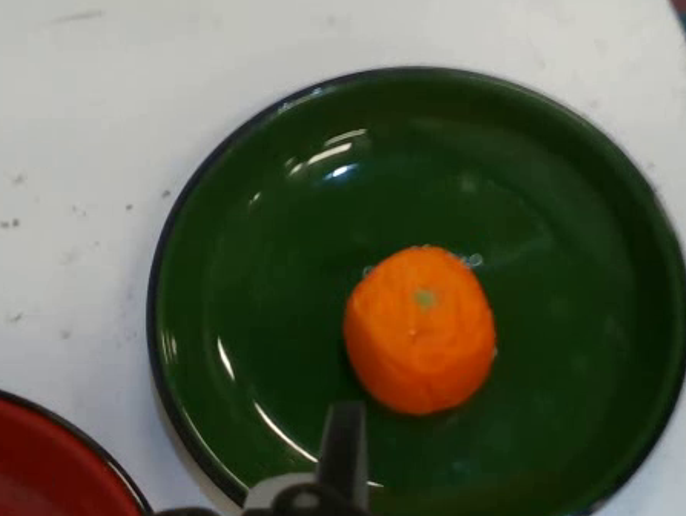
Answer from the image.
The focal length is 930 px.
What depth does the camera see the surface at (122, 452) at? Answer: approximately 15.6 in
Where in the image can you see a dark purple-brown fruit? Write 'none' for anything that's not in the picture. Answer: none
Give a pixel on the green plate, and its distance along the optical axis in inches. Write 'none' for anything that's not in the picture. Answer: (580, 203), 16.6 in
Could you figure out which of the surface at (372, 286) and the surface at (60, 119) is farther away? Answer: the surface at (60, 119)
